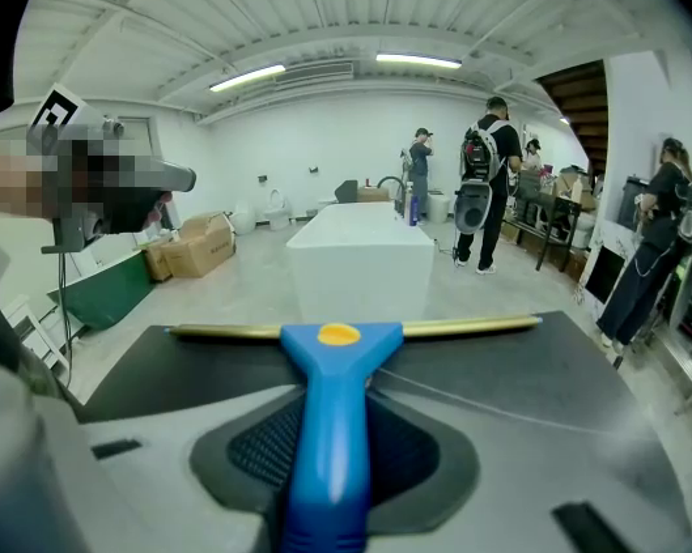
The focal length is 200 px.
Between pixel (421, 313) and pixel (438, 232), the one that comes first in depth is pixel (421, 313).
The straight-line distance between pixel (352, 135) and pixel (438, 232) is two hundred thirty-three centimetres.
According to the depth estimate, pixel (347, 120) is three hundred eleven centimetres from the camera.
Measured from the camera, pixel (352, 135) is three hundred twenty-four centimetres away.
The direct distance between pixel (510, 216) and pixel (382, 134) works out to two hundred fifty-seven centimetres.
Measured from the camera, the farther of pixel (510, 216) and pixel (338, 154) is pixel (338, 154).
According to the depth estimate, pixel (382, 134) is three hundred nineteen centimetres from the camera.
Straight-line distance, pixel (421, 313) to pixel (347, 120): three hundred sixty-nine centimetres.
